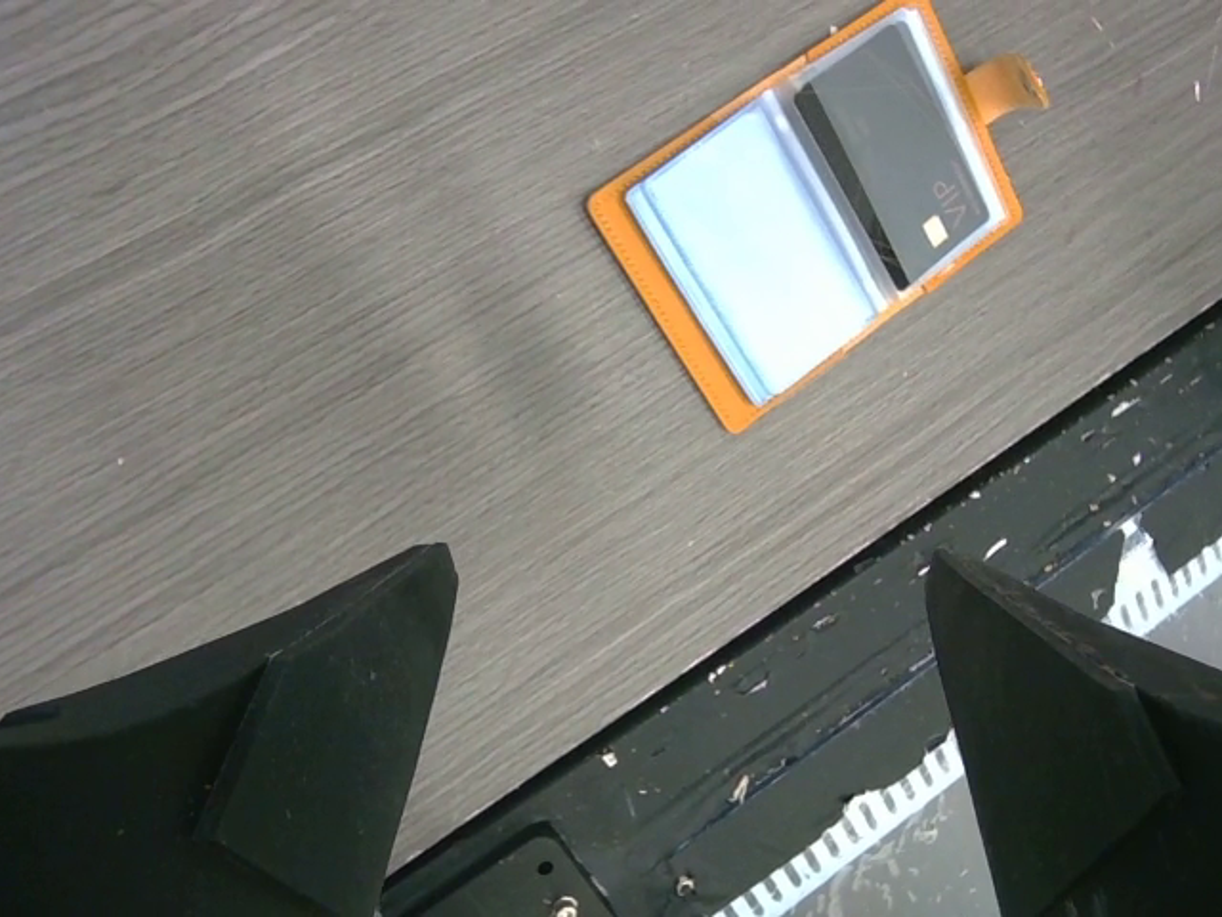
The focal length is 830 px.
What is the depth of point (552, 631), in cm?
31.7
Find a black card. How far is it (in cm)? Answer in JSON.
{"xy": [867, 104], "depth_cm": 31.1}
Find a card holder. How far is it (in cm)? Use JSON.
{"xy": [806, 211], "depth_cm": 30.8}
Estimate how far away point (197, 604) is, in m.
0.273
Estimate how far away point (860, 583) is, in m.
0.360
